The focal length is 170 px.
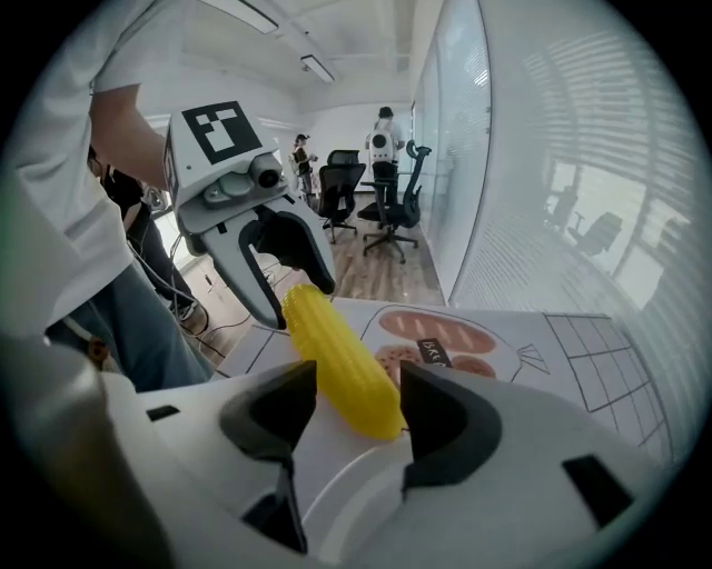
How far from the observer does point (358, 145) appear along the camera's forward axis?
3.21m

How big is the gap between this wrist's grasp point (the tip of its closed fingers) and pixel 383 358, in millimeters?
57

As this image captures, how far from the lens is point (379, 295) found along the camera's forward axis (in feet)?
4.19

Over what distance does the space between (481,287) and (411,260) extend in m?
0.96

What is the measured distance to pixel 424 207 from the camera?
2.03 meters

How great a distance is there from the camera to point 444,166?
47.18 inches

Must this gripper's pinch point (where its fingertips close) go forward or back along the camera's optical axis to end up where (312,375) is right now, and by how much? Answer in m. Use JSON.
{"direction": "back", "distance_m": 0.018}

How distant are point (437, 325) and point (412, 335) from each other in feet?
0.11

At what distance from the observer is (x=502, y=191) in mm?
499

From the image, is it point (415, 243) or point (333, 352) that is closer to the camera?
point (333, 352)

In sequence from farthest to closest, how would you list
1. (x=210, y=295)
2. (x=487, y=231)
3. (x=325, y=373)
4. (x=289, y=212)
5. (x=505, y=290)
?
(x=210, y=295) → (x=487, y=231) → (x=505, y=290) → (x=289, y=212) → (x=325, y=373)

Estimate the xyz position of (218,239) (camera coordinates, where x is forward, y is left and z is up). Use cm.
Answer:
(10.1, 10.0, 3.1)

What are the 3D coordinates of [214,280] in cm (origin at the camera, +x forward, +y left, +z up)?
(149.6, 152.1, 0.8)

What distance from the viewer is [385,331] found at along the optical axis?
173 mm

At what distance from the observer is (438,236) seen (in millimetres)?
1453

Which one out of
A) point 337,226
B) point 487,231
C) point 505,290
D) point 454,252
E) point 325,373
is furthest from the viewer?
point 337,226

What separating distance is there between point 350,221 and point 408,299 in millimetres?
1713

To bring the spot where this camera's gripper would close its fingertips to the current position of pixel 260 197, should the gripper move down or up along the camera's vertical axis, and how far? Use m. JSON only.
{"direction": "up", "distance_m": 0.128}

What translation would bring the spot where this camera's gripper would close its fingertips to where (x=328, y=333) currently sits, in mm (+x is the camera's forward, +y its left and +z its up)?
(12, 12, 15)

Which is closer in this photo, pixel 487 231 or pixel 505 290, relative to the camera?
pixel 505 290

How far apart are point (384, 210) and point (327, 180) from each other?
0.62 meters

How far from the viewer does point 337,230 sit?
230.3 cm

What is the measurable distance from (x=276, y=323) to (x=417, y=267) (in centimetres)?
157.3

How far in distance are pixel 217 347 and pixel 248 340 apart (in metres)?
1.18

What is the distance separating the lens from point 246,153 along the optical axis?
0.323ft

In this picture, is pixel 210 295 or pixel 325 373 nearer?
pixel 325 373

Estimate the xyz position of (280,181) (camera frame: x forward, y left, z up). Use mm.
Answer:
(135, 69, 93)
